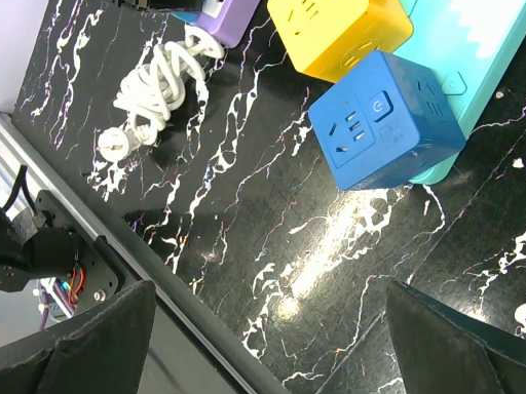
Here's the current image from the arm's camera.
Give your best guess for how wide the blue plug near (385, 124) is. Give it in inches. 3.1 inches
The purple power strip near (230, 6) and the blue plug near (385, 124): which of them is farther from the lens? the purple power strip
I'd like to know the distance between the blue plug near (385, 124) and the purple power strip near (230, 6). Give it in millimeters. 218 millimeters
